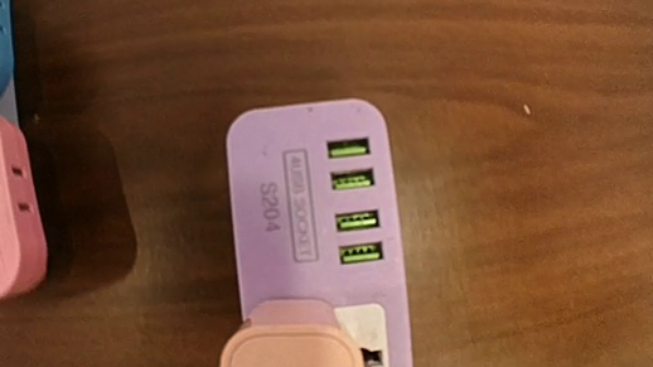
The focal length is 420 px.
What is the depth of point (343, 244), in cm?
12.2
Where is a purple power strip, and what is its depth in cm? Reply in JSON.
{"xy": [290, 154], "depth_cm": 12.6}
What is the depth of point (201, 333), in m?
0.148
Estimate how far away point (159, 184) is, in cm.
15.7
